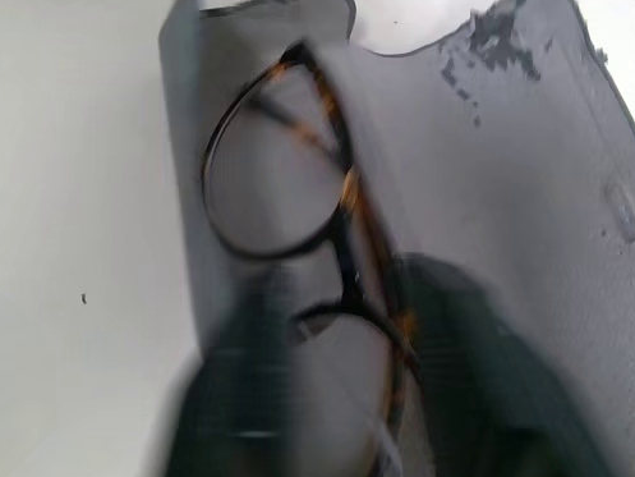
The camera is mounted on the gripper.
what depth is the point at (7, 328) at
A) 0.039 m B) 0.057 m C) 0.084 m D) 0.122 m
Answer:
D) 0.122 m
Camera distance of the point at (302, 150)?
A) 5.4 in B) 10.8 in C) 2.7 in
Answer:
A) 5.4 in
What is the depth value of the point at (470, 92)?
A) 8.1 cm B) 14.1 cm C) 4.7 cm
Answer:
B) 14.1 cm
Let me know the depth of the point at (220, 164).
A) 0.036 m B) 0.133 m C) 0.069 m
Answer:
B) 0.133 m
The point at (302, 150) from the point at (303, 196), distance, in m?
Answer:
0.013 m
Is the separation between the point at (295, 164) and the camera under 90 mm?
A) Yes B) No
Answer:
B) No
